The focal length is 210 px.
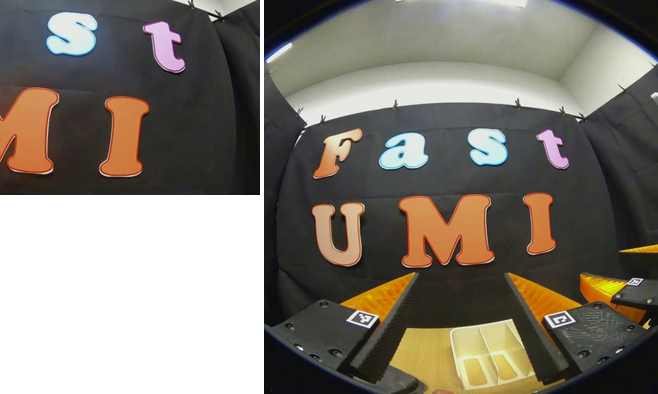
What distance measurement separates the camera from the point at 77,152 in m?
0.62

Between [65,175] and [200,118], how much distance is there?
0.59 m

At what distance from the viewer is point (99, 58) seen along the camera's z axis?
0.73 m

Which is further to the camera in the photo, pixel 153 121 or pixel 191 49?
pixel 191 49

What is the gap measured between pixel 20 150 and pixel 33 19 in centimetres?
56.8

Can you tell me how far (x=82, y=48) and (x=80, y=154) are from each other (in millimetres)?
421

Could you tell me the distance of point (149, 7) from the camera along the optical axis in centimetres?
92.4

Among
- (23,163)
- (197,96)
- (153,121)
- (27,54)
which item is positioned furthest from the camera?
(197,96)

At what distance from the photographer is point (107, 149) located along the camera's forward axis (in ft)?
2.15

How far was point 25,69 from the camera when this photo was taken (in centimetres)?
62.0

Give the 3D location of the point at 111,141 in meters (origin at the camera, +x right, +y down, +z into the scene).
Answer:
(-0.058, 0.164, 0.664)

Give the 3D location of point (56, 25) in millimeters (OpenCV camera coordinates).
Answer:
(-252, -323, 716)

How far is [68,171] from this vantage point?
59.5cm

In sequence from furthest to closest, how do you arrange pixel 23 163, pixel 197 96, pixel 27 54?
pixel 197 96 → pixel 27 54 → pixel 23 163

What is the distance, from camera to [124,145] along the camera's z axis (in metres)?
0.68

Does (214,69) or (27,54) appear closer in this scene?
(27,54)

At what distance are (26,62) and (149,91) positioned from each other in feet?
1.47

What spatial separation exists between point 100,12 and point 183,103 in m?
0.53

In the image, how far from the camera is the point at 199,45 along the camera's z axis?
0.96 meters

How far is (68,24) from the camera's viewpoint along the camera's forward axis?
733mm

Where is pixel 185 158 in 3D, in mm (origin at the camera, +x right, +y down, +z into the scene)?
(234, 251, 764)

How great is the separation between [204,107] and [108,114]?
1.430 feet

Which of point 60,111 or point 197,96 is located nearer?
point 60,111
